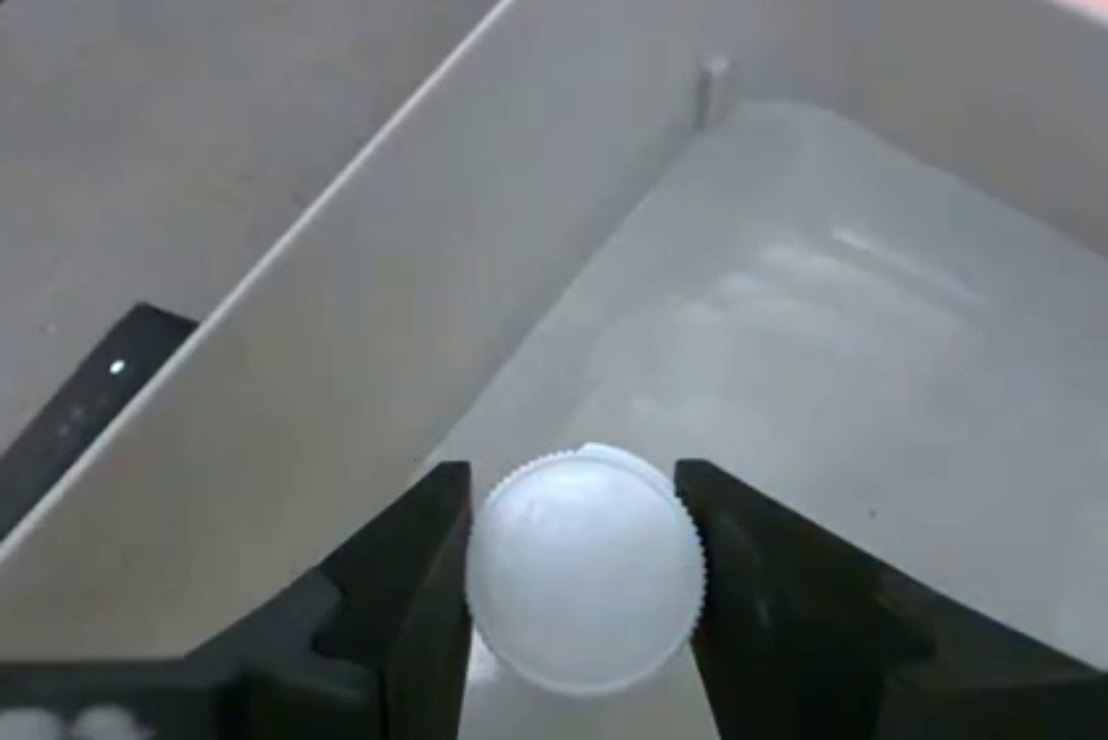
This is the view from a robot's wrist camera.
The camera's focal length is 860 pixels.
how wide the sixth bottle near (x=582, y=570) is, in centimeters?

2.5 centimeters

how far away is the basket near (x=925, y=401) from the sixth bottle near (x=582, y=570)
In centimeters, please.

10.6 centimeters

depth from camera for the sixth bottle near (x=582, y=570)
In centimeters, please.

8.8 centimeters

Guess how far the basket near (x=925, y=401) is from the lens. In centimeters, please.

16.4 centimeters

